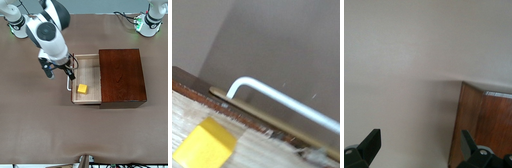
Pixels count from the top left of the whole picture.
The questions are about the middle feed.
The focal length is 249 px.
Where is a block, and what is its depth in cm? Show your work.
Location: (204, 149)
Endpoints: (188, 134), (223, 164)
Span in pixels = sqrt((223 - 188)^2 + (164 - 134)^2) = 46 px
Actual span: about 5.1 cm
Distance from the camera = focal length * actual span / span in pixels = 249 * 5.1 / 46 = 27.6 cm
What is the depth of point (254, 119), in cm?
26.0
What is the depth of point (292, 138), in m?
0.267
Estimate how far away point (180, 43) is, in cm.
40.7
